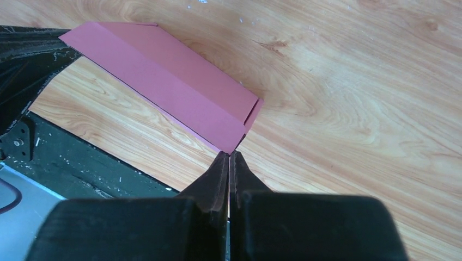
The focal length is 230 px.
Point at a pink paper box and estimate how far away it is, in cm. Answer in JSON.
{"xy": [194, 93], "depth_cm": 14.8}
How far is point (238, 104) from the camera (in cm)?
17.2
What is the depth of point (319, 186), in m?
0.240
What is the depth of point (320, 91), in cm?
20.5
